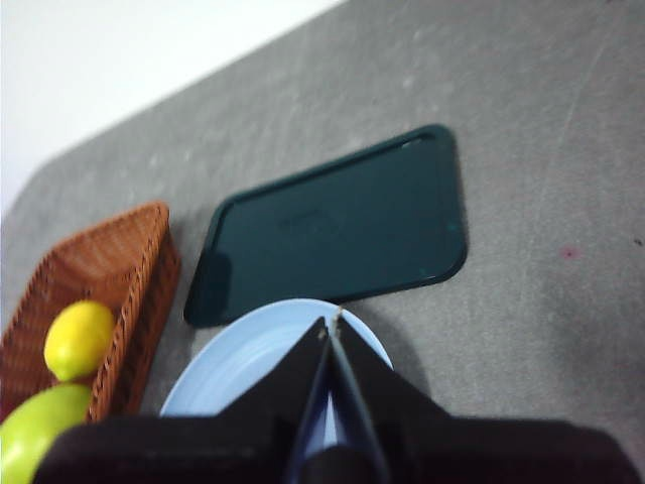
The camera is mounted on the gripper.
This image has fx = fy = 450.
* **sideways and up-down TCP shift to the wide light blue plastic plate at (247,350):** left: 6.5 cm and down: 13.4 cm
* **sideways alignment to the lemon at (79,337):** left: 21.6 cm
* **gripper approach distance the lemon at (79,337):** 23.2 cm
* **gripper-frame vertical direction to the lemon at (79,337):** down
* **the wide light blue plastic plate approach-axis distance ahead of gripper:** 19.2 cm
